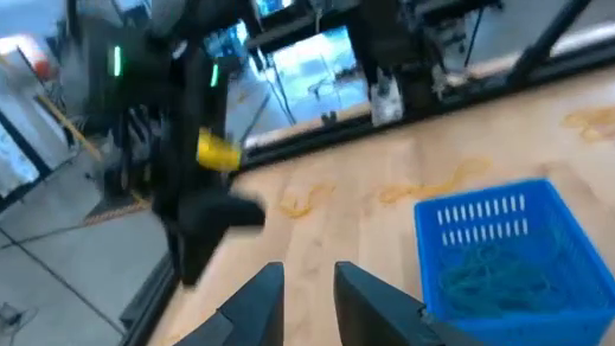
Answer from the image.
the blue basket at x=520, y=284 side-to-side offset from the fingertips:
7.4 in to the right.
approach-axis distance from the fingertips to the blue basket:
7.0 in.
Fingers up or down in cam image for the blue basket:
Down.
